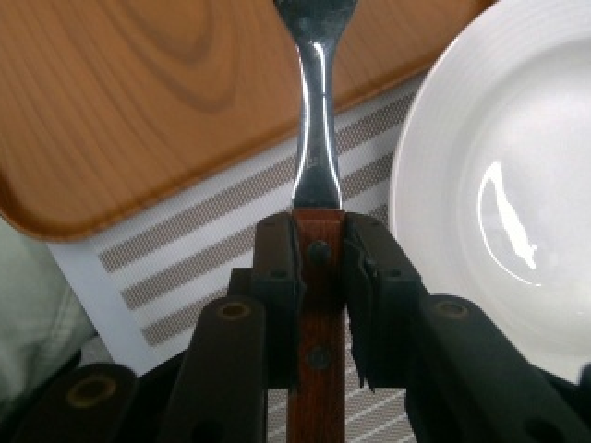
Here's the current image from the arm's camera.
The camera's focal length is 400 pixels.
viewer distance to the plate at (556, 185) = 21 centimetres
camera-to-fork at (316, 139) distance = 11 centimetres
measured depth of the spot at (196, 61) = 20 centimetres
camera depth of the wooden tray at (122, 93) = 20 centimetres
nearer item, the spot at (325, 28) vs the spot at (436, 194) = the spot at (325, 28)
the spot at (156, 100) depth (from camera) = 20 centimetres
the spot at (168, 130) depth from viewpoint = 20 centimetres
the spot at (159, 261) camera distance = 21 centimetres
